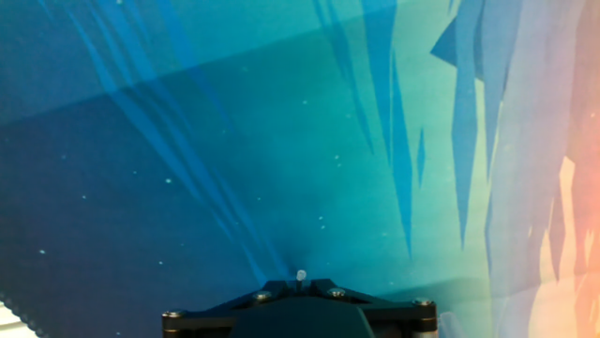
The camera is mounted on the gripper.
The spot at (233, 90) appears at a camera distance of 21.0 centimetres.
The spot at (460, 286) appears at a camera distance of 30.0 centimetres.
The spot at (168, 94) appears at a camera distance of 20.9 centimetres.
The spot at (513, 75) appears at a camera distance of 21.6 centimetres.
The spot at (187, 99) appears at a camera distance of 21.0 centimetres.
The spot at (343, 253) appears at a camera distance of 27.5 centimetres.
